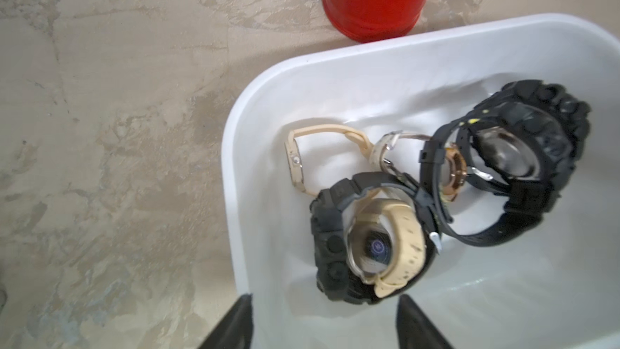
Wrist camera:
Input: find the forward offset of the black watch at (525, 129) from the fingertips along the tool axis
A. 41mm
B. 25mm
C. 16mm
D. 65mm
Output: D.
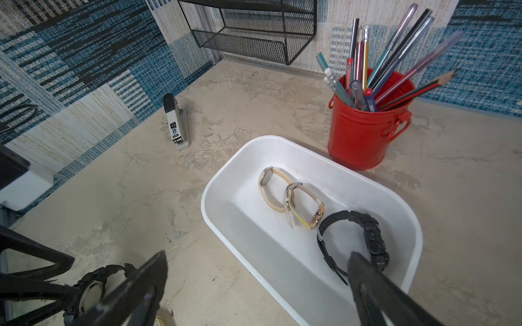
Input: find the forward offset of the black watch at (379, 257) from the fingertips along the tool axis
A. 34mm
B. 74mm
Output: B.
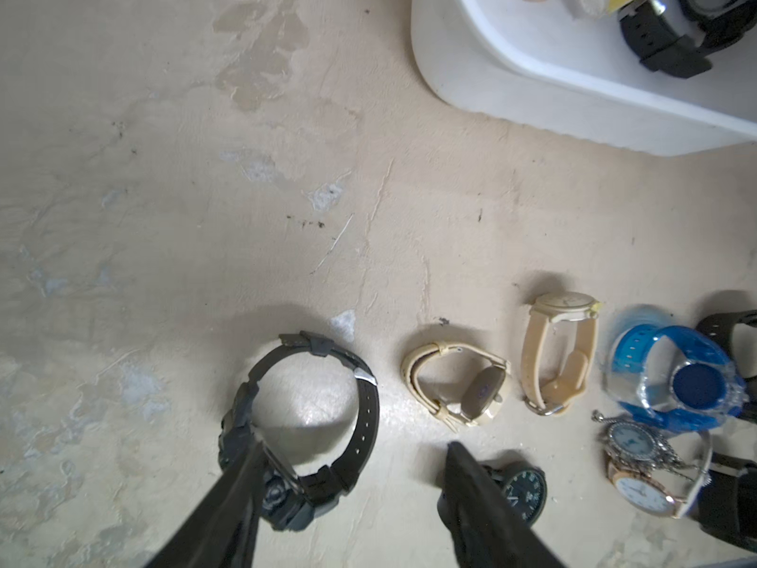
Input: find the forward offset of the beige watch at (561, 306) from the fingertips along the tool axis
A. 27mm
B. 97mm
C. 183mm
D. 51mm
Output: B.
